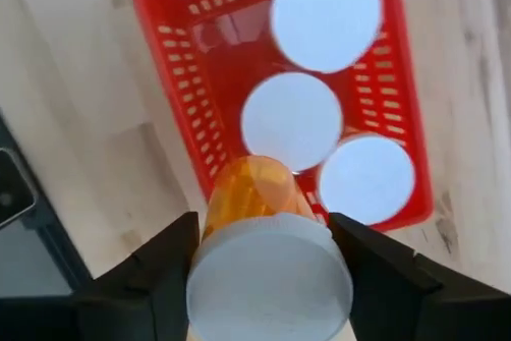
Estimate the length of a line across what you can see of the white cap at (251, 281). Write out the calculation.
Actual size ~ 3.8 cm
Opposite edges: (188, 281), (350, 281)
Size in pixels = 350 - 188 = 162 px
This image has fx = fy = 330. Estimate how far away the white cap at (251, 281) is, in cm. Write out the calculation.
Depth = focal length * actual size / size in pixels = 330 * 3.8 / 162 = 7.7 cm
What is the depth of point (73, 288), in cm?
25.5
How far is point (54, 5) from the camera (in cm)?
19.7
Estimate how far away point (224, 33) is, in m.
0.196
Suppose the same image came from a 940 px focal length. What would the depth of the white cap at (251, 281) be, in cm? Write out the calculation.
Depth = focal length * actual size / size in pixels = 940 * 3.8 / 162 = 22.0 cm
